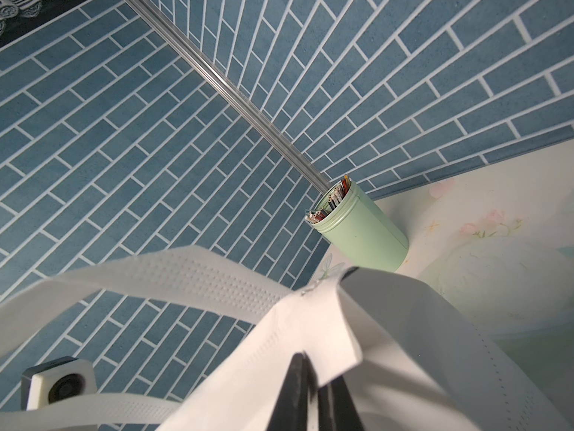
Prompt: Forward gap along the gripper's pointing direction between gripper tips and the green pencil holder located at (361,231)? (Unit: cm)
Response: around 31.7 cm

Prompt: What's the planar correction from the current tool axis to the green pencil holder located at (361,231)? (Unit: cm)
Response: 9.1 cm to the right / 12.4 cm down

